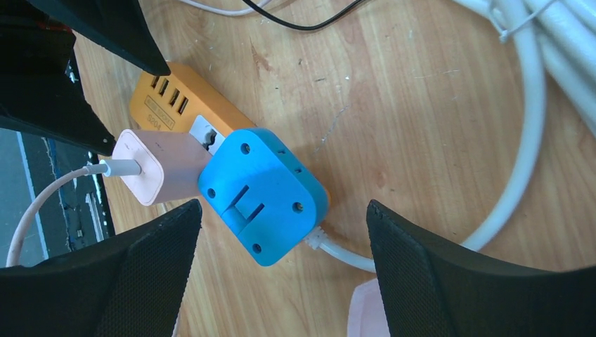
Side to side, the width of the blue plug adapter at pixel (x=266, y=196) is about 63 millimetres.
Between the pink cloth at pixel (x=367, y=319) and the blue plug adapter at pixel (x=266, y=196), the one that comes first in depth is the blue plug adapter.
Relative to the camera, the pink plug at pixel (x=172, y=158) sits at a depth of 161 millimetres.
